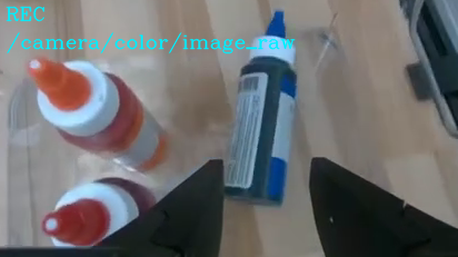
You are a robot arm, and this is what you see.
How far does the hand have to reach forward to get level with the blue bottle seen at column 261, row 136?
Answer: 7.9 cm
